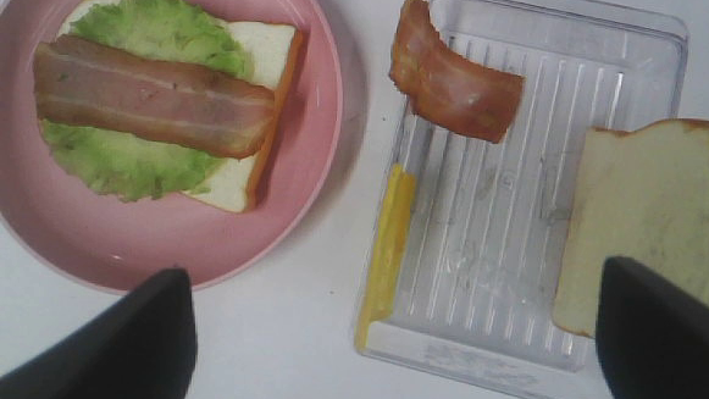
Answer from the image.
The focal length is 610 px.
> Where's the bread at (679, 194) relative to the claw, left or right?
right
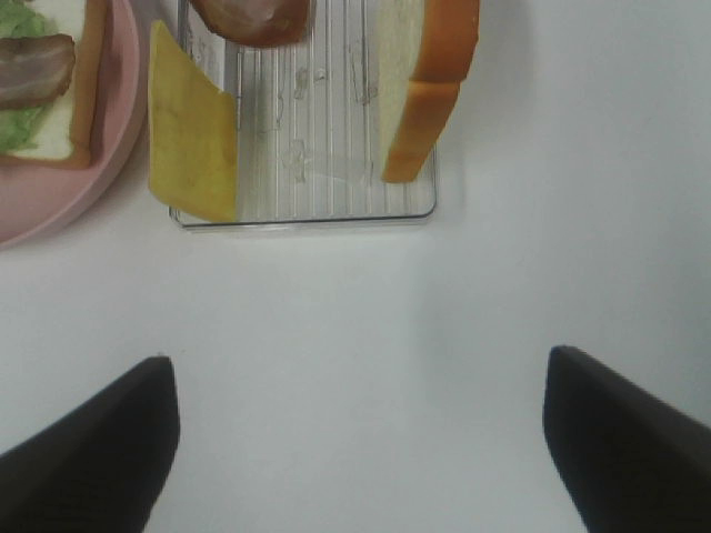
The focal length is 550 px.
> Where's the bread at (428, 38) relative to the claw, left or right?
right
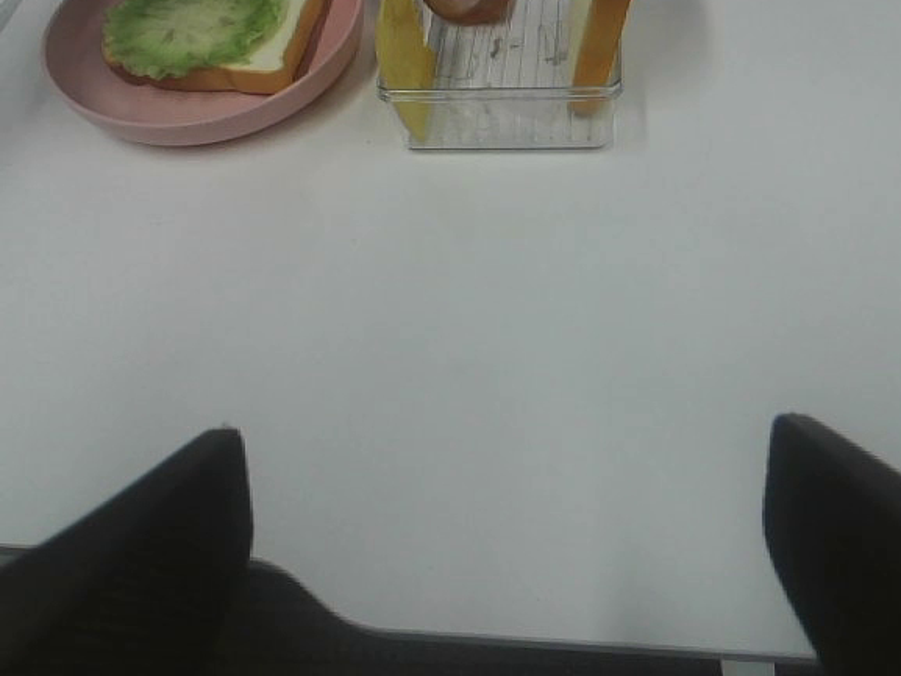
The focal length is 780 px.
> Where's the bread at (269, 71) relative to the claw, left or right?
left
